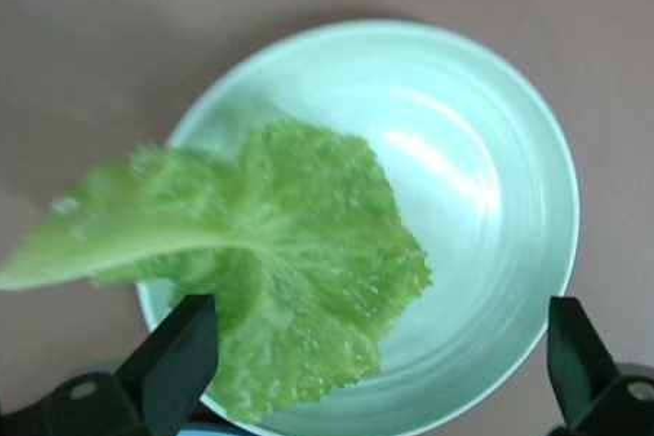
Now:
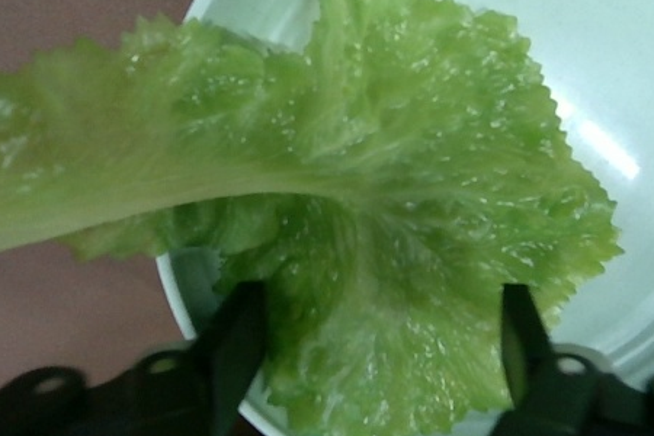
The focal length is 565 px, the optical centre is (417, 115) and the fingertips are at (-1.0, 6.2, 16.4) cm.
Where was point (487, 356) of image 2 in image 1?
[342, 348]
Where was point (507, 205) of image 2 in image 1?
[357, 254]
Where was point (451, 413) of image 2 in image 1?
[320, 388]
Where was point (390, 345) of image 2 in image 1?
[281, 341]
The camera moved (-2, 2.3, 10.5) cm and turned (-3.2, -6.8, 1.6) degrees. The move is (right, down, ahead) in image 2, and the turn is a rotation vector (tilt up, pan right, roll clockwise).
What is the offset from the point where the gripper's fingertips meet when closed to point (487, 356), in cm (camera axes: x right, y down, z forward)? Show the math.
Match in image 1: (342, 348)
Lens distortion: small
Corrected for the turn = (342, 348) rotated by (3.2, 6.8, -1.6) degrees = (416, 311)
Shift in x = 416 − 487 = -71 px
Pixels from centre = 416 − 417 = -1 px
Depth = (focal length × move right − pixels from centre × move ahead) ÷ shift = (565 × (-2) − (-1) × 10.5) ÷ (-71) = (-1130 − (-10.5)) ÷ (-71) = -1119.5 ÷ (-71) = 15.8 cm
Right of the camera = (x − centre x) × depth ÷ focal length = (487 − 417) × 15.8 ÷ 565 = 2.0 cm
Down from the camera = (y − centre y) × depth ÷ focal length = (356 − 115) × 15.8 ÷ 565 = 6.7 cm
From the fingertips = (right, down, depth) − fingertips = (2.0, 6.7, 15.8) − (-1.0, 6.2, 16.4) = (3.0, 0.5, -0.6) cm
Between the fingers? maybe
